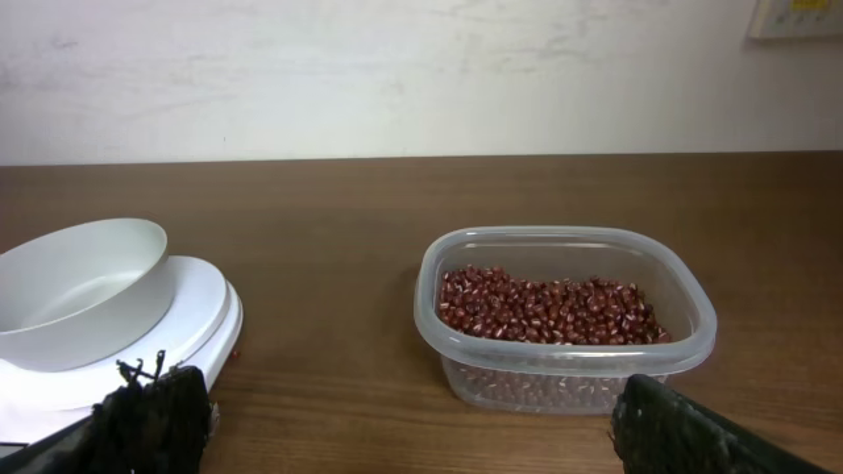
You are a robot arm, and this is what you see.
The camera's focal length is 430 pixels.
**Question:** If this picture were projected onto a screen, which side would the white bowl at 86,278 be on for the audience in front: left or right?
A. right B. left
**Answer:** B. left

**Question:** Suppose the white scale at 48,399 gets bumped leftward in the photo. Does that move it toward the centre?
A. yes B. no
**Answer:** B. no

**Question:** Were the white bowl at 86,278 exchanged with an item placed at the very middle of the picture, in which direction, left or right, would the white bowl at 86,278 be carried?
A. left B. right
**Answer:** B. right

